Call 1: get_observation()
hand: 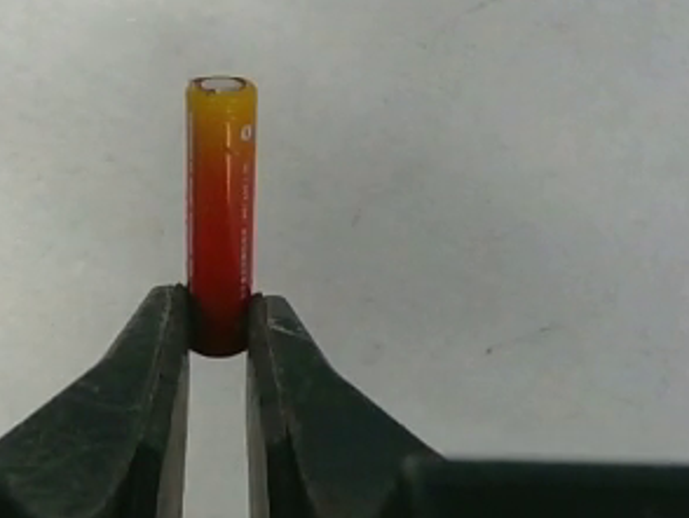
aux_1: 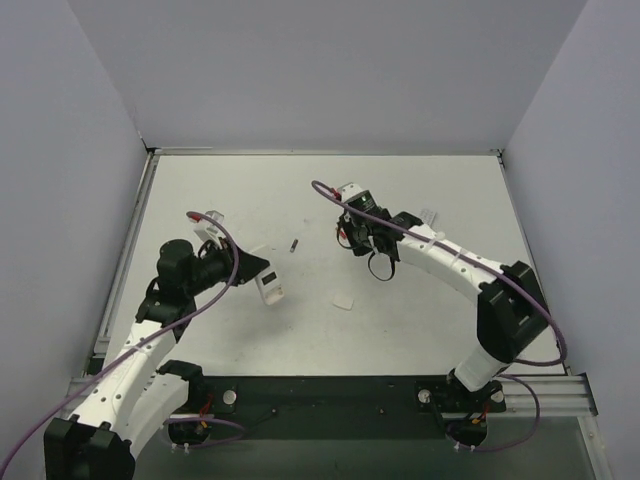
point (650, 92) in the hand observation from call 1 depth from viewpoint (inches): 10.7
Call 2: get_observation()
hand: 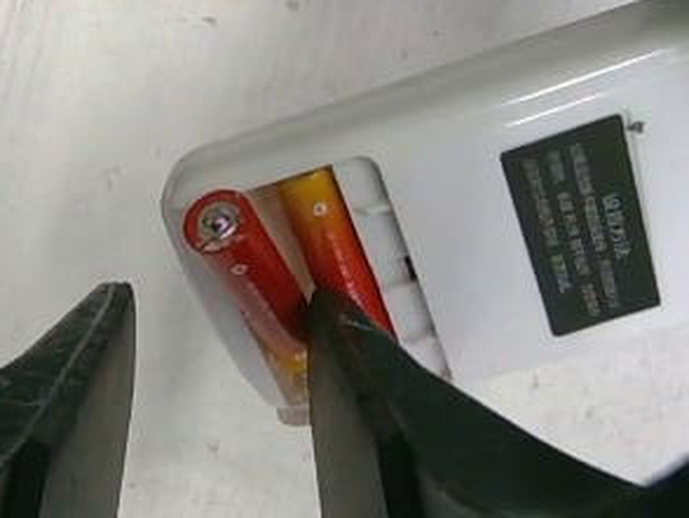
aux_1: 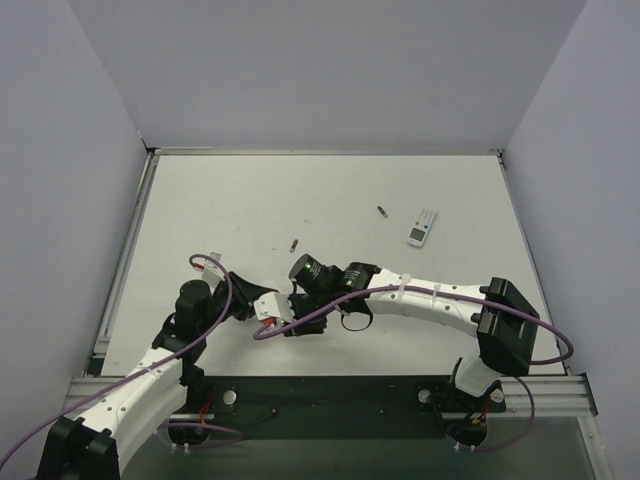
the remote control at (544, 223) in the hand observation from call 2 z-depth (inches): 5.9
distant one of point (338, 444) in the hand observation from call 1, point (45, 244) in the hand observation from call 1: point (45, 244) in the hand observation from call 1
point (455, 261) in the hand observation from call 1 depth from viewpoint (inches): 10.7
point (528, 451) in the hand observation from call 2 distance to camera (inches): 3.4
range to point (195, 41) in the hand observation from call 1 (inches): 9.5
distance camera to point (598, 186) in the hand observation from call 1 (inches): 10.8
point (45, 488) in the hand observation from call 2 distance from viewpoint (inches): 3.2
